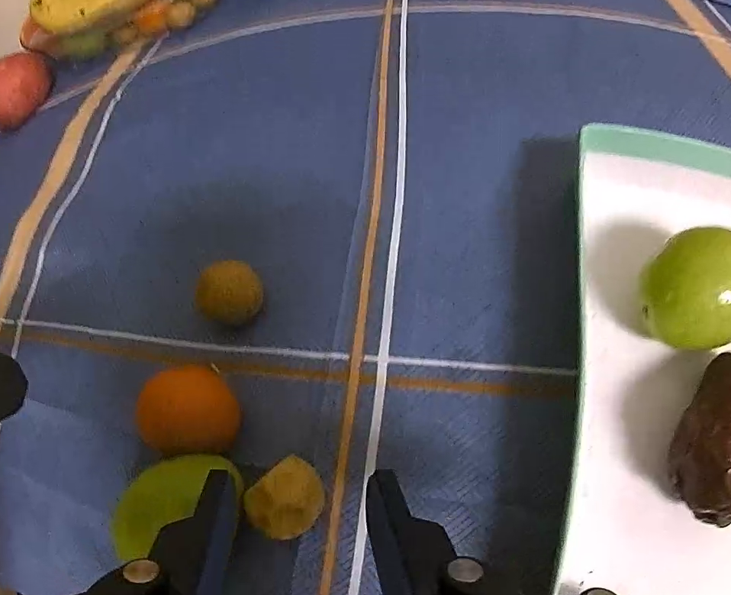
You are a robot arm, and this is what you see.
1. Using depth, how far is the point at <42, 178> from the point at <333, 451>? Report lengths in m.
roughly 0.285 m
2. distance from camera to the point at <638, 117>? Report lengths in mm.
Close to 183 mm.
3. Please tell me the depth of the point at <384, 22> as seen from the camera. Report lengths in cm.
Maybe 25.2 cm.
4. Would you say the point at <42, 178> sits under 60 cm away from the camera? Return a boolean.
True
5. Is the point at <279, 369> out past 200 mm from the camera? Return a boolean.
False
